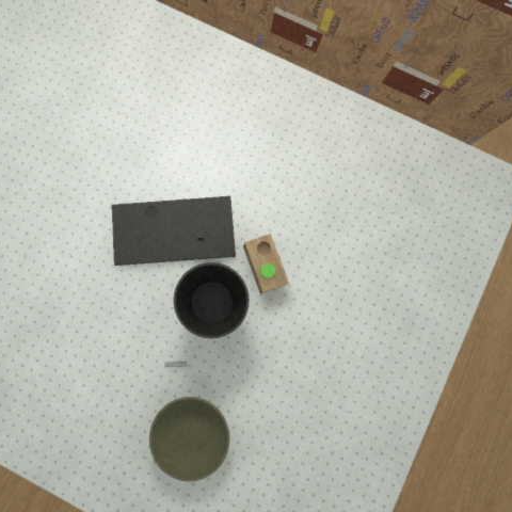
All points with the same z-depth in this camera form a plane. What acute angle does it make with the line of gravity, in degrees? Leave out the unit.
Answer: 80
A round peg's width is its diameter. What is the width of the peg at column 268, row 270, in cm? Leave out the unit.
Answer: 1.9
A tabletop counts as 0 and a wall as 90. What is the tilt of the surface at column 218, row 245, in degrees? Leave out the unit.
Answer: 0
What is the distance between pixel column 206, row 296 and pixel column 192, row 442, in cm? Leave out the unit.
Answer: 19.6
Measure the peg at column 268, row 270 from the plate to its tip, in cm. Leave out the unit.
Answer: 0.6
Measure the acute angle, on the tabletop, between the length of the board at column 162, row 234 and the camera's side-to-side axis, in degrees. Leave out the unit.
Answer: 5
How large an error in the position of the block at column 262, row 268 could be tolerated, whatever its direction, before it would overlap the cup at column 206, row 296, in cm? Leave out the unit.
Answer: 3.1
